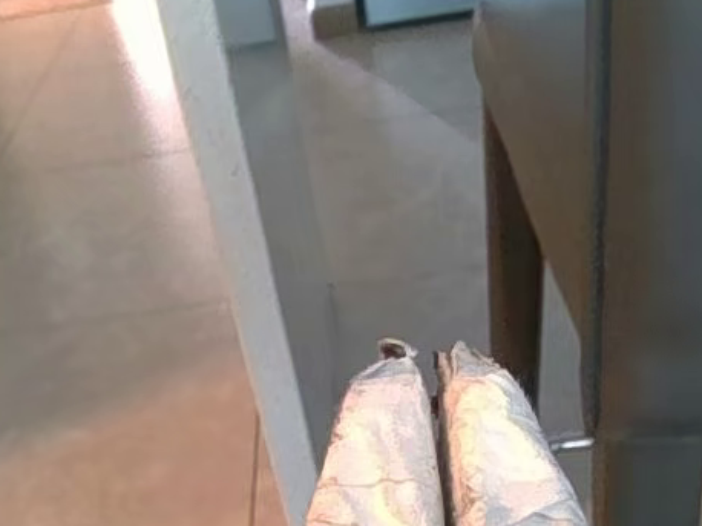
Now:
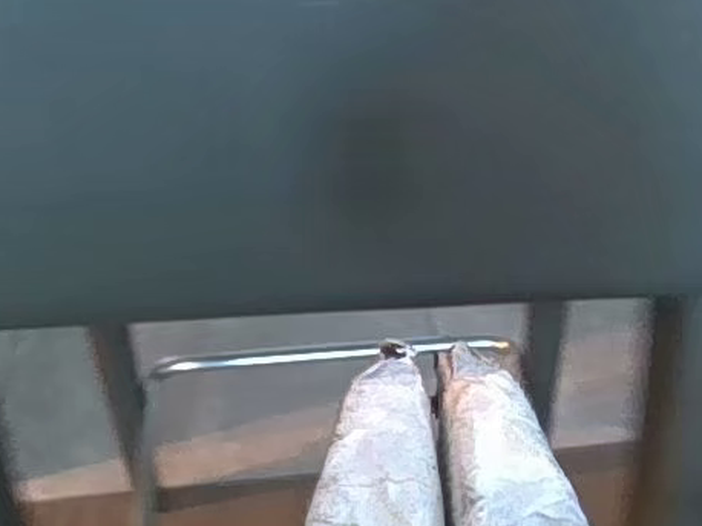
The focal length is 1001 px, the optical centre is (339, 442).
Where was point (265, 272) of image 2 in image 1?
out of view
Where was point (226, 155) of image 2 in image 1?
out of view
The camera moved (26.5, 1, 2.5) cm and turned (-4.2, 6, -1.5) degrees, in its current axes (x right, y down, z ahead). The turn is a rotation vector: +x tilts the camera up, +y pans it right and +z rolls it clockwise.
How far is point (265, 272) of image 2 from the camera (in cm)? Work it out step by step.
In image 1: out of view, so can't triangulate
Estimated depth ≈ 34.7 cm
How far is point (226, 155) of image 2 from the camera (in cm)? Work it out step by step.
In image 1: out of view, so can't triangulate
Estimated depth ≈ 31.5 cm
